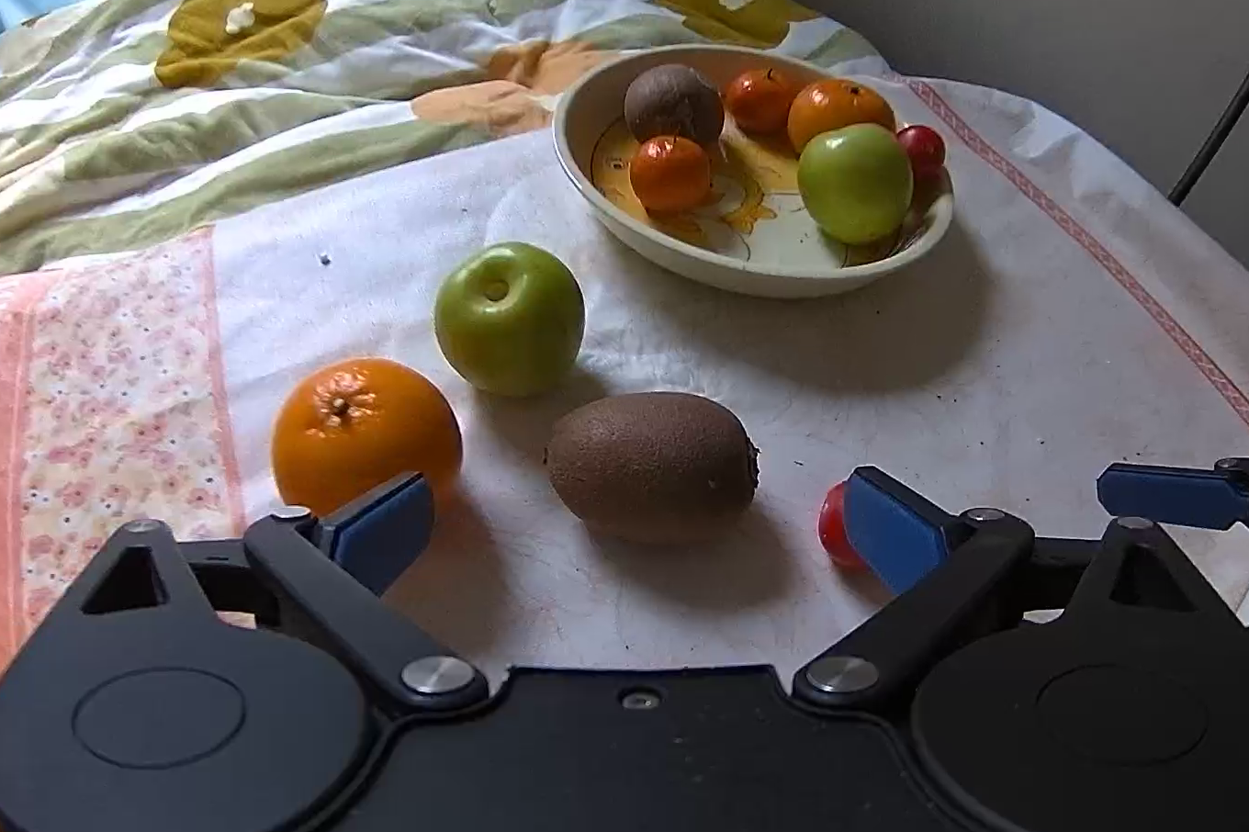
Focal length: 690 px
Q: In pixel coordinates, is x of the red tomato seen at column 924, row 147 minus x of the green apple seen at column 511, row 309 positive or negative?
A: Positive
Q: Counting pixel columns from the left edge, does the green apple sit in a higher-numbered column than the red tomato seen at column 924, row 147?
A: No
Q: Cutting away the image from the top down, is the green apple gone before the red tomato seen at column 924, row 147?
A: No
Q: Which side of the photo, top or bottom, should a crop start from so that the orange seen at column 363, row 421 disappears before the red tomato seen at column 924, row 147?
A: Bottom
